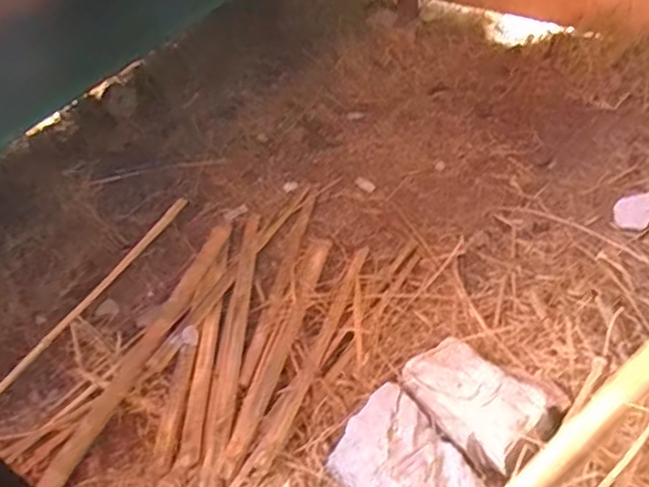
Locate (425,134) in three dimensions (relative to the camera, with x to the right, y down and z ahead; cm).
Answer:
(22.7, -24.5, 135.3)

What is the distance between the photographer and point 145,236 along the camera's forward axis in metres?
1.159

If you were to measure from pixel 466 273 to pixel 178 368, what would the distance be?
50.7 cm

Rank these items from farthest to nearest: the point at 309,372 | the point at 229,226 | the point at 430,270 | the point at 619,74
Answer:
the point at 619,74, the point at 229,226, the point at 430,270, the point at 309,372

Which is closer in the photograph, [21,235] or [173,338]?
[173,338]

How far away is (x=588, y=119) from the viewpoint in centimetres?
131.8

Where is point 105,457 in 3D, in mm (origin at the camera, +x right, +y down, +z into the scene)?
(-315, 308, 875)

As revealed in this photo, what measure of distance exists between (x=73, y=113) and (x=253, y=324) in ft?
2.764

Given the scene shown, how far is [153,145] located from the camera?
1365 millimetres

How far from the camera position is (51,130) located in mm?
1469

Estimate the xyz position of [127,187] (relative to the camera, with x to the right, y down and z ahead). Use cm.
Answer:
(-41.1, -11.6, 125.5)

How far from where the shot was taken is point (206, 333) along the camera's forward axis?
1004 mm

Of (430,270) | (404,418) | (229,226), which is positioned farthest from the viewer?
(229,226)

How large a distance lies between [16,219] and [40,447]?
1.526ft

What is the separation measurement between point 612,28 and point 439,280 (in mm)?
933

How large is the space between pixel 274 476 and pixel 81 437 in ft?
1.007

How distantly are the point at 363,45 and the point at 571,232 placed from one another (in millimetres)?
791

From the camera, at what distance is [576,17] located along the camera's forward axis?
1.539 metres

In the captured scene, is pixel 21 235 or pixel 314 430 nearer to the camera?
pixel 314 430

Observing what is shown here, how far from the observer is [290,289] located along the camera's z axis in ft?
3.440

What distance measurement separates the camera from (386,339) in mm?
964

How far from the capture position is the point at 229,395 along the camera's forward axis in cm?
90.4

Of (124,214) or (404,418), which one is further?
(124,214)
